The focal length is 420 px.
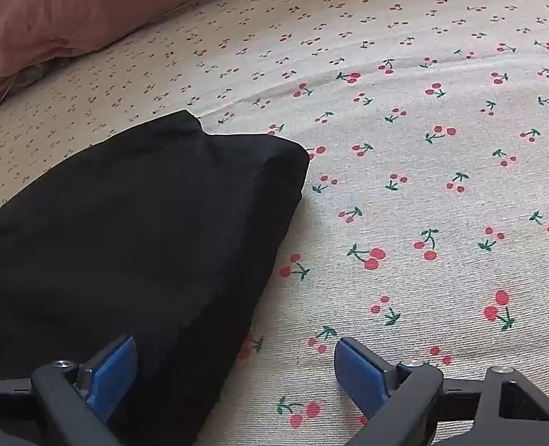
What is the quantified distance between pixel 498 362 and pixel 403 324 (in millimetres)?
43

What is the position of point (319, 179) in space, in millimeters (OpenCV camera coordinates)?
(25, -24, 232)

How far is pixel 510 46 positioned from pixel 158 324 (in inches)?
11.49

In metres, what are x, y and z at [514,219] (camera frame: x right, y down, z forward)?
(0.112, -0.003, 0.170)

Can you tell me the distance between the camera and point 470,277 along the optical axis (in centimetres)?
16.2

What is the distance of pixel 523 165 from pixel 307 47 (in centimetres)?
21.7

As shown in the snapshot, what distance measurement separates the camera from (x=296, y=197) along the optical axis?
0.20 metres

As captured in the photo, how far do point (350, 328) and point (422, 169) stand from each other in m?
0.10

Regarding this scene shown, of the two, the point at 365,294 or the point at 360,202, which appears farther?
the point at 360,202

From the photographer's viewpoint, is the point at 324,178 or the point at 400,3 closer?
the point at 324,178

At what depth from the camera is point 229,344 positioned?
15.6 centimetres

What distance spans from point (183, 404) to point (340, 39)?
306 millimetres

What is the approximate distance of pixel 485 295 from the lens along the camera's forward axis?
15.4 cm

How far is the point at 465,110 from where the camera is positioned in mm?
223

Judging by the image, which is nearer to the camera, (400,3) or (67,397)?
(67,397)

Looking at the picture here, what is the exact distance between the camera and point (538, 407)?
0.222ft

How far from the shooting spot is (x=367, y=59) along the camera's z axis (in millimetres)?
290

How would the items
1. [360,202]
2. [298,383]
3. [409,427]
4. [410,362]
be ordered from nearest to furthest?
[409,427] < [410,362] < [298,383] < [360,202]

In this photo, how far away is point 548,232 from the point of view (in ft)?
0.52

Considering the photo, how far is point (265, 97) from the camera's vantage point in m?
0.31

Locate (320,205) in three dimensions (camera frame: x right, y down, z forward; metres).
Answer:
(0.024, -0.009, 0.218)

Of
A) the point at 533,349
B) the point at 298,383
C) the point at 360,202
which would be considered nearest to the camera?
the point at 533,349

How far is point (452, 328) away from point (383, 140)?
0.398ft
